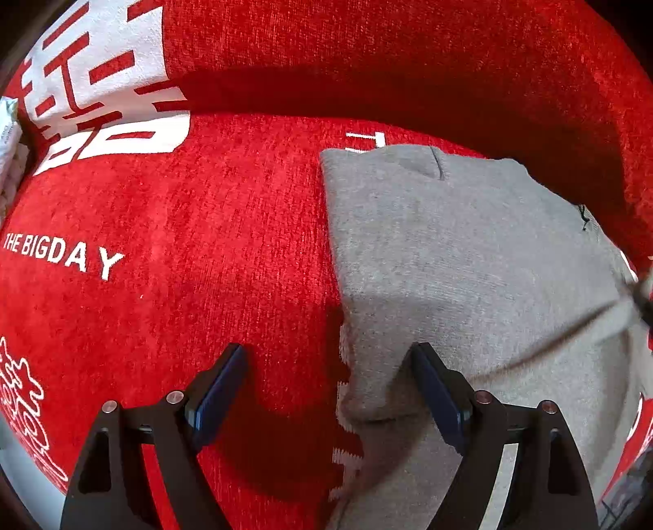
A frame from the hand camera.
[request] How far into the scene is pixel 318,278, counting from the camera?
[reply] Approx. 0.146 m
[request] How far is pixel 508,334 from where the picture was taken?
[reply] Approx. 0.114 m
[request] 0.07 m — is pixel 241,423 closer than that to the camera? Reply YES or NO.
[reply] NO
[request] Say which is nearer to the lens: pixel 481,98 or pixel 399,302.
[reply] Pixel 399,302
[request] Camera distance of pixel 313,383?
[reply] Approx. 0.127 m
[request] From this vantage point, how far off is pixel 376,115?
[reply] Approx. 0.192 m
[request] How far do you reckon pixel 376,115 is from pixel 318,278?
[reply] Approx. 0.163 m
